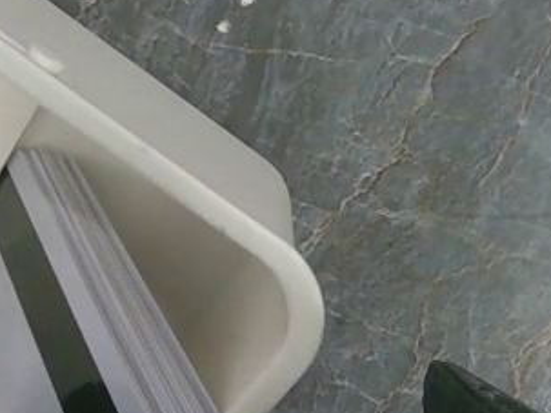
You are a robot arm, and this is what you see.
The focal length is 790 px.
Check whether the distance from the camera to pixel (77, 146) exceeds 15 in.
No.
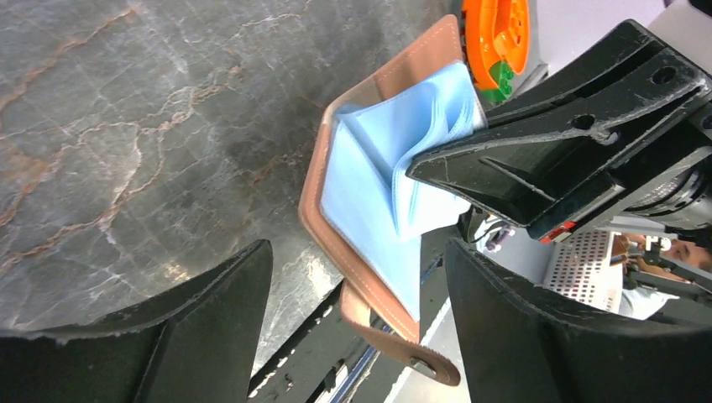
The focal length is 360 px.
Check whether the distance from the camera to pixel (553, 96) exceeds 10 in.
No.
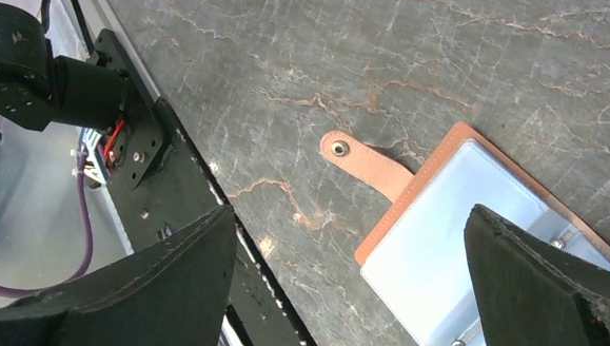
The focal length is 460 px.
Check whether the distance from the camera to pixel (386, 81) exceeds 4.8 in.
Yes.
